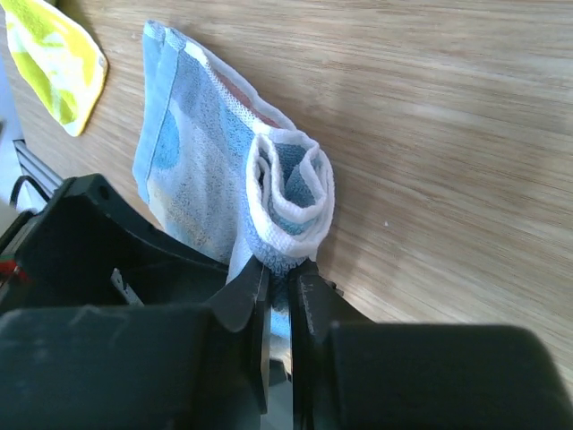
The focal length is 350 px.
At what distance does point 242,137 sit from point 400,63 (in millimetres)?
81

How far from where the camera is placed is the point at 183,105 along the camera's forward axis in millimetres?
209

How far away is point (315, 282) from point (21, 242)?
116mm

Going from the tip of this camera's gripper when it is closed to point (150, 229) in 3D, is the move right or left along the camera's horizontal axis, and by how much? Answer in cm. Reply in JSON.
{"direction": "left", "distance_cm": 7.1}

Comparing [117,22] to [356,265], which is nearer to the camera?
[356,265]

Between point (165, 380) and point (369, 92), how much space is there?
140 mm

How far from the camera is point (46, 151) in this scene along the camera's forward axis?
0.512 m

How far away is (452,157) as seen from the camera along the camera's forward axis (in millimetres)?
132

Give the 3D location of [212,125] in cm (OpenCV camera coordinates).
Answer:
(-4.2, -4.9, 19.5)

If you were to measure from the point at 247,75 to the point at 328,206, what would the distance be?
0.329 feet

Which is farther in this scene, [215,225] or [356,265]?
[215,225]

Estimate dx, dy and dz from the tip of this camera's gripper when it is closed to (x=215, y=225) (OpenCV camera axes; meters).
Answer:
(-0.042, -0.011, 0.070)

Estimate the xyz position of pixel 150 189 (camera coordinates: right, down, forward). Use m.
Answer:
(-0.099, -0.018, 0.253)

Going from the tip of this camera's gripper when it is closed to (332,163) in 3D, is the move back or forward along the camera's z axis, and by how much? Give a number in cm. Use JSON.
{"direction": "forward", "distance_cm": 2.1}

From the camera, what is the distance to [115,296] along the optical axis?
0.578 feet

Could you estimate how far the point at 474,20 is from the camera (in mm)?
113

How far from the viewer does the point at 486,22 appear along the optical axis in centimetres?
11.2

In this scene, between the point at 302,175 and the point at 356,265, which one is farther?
the point at 356,265

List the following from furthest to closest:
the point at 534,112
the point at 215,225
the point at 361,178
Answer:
the point at 215,225, the point at 361,178, the point at 534,112

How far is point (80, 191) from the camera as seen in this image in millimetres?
163

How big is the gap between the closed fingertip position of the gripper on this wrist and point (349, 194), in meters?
0.047

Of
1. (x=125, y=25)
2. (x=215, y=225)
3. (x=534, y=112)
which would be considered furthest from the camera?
(x=125, y=25)

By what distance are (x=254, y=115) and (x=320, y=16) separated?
50 mm

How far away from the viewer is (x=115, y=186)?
0.371 metres

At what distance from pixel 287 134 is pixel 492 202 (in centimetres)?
8.1

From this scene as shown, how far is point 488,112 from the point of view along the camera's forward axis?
0.390 ft

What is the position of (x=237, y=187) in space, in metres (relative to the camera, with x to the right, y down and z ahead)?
(-0.028, -0.015, 0.197)
